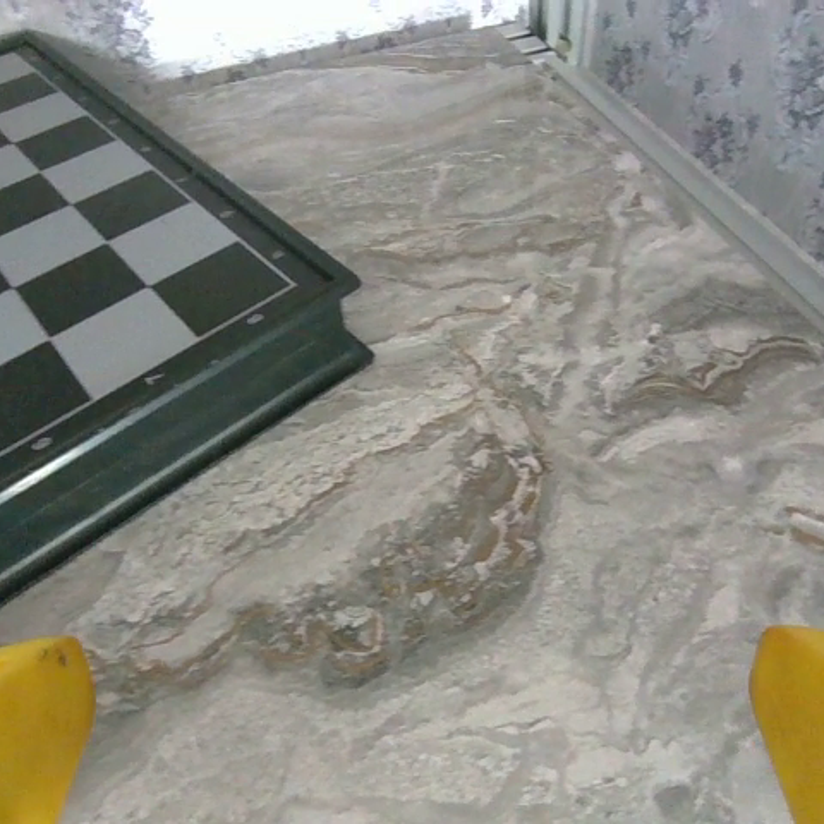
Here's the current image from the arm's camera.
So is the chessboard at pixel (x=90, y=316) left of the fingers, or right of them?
left
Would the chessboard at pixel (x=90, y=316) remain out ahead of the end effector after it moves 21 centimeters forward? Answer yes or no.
no
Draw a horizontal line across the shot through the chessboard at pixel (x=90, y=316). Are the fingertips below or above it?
below
